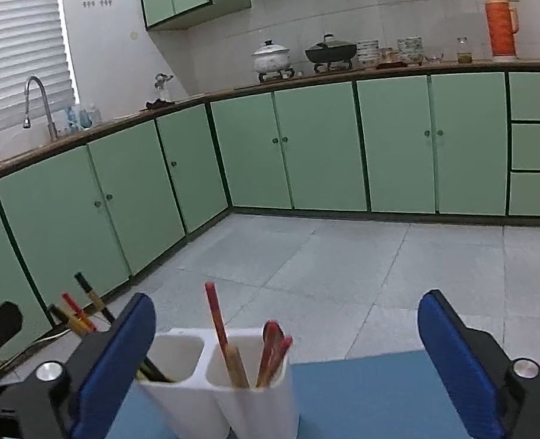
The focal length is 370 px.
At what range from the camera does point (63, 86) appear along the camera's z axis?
179.8cm

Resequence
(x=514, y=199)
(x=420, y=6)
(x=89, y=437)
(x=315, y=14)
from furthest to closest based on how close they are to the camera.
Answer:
(x=315, y=14)
(x=420, y=6)
(x=514, y=199)
(x=89, y=437)

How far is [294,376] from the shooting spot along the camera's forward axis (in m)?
0.429

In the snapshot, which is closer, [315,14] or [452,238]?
[452,238]

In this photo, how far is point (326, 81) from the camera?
1685mm

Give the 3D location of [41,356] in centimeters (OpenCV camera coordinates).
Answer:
(-98.1, 60.2, 125.7)

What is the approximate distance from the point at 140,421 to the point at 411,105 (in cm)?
159.1

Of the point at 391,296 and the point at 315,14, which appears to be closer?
the point at 391,296

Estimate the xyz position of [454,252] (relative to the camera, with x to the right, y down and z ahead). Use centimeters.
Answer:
(80.5, 15.5, 144.6)

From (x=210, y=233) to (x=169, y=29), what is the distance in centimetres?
160.0

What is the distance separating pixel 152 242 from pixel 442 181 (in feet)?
4.868

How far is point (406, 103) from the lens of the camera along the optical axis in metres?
1.526

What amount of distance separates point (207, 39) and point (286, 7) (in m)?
0.730

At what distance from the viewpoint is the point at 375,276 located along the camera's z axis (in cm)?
144.2

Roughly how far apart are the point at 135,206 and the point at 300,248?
0.846 metres

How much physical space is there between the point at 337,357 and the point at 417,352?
0.715 m

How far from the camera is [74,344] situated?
133.3 centimetres

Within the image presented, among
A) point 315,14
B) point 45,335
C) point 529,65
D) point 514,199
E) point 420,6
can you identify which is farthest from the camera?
point 315,14

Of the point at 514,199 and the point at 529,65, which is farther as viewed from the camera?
the point at 514,199

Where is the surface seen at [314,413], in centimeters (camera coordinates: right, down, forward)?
(4.8, 22.1, 36.9)

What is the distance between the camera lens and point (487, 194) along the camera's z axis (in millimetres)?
1498

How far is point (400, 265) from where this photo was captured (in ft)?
4.819

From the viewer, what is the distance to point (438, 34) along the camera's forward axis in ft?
5.687
